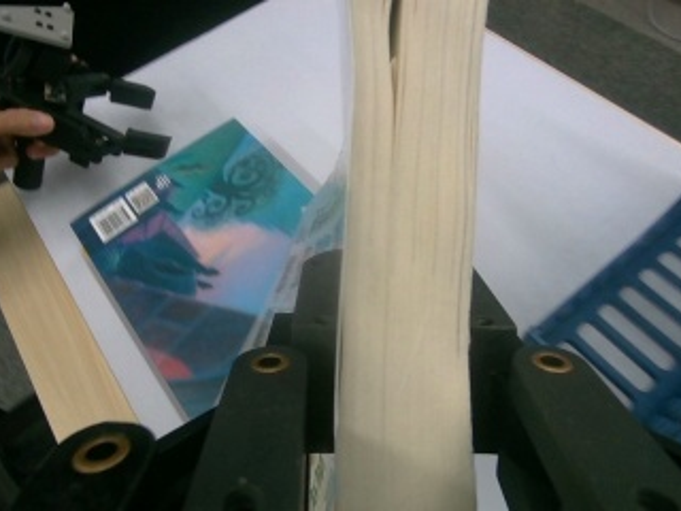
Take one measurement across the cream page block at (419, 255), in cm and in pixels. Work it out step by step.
Actual size ≈ 2.1 cm
Endpoints: (343, 253), (471, 257)
Size in pixels = √((471 − 343)² + (257 − 253)²) = 128 px
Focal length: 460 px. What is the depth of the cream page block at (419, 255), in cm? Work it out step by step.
Distance from the camera = focal length × actual size ÷ size in pixels = 460 × 2.1 ÷ 128 = 7.5 cm
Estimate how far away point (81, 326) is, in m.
0.40
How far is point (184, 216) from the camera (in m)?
0.37
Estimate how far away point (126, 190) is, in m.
0.39
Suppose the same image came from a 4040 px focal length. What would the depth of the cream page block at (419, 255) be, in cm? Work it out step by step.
Distance from the camera = focal length × actual size ÷ size in pixels = 4040 × 2.1 ÷ 128 = 66.3 cm
